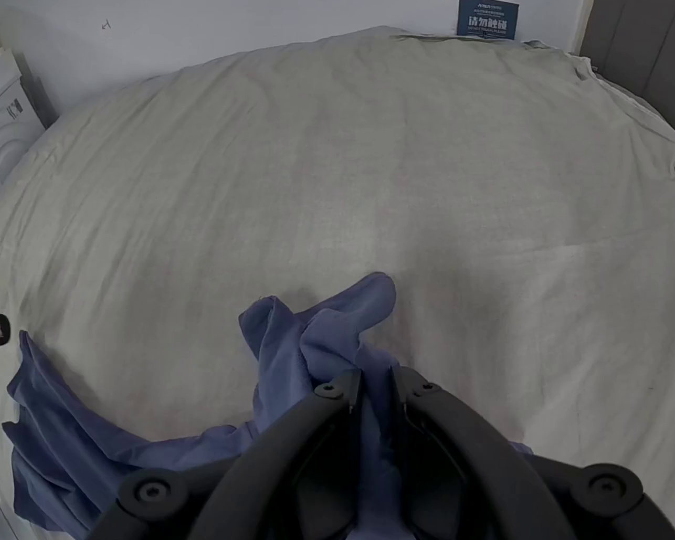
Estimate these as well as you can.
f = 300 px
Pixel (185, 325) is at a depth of 0.26 metres.
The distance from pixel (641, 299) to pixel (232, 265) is 0.40 metres.
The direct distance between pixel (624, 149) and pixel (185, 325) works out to 0.58 metres.
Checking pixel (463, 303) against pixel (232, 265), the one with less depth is pixel (463, 303).
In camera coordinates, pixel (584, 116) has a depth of 0.31 metres.
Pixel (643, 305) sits 0.17 metres from the camera.
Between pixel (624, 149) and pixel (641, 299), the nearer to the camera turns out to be pixel (641, 299).
